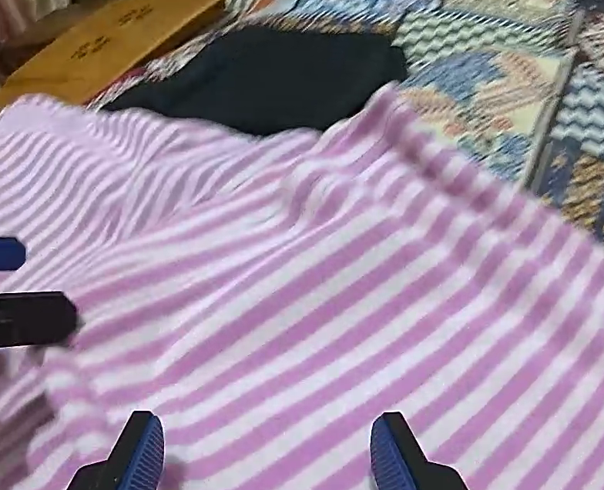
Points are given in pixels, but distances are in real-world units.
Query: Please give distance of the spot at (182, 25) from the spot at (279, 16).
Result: ~8.5 inches
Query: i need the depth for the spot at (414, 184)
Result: Its depth is about 8.5 inches.
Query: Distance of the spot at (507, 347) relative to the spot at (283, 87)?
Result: My estimate is 12.6 inches.
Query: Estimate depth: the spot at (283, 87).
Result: It's about 16.3 inches away.
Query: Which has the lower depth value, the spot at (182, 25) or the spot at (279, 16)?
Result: the spot at (279, 16)
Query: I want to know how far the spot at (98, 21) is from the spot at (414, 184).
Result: Close to 36.7 inches.
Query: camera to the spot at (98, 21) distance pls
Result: Its depth is about 34.4 inches.
